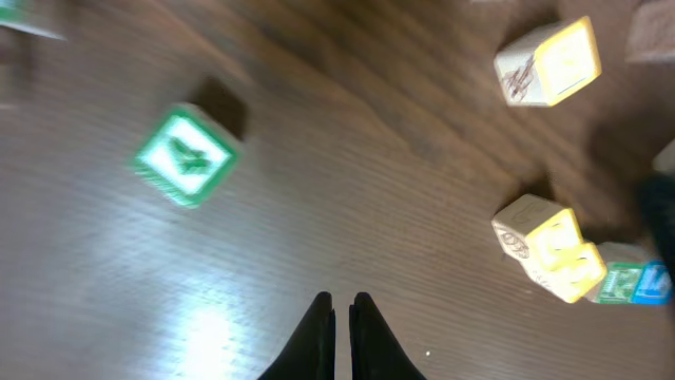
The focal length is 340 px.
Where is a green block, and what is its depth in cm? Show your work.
Position in the image: (186, 159)
Edges: (156, 131), (221, 181)
Span in pixels = sqrt((221 - 156)^2 + (181 - 131)^2) = 82 px
True span: about 3.0 cm
Distance = focal length * true span / span in pixels = 340 * 3.0 / 82 = 12.4 cm
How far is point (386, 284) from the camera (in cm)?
20.3
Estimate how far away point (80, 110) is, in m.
0.143
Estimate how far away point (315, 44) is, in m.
0.160
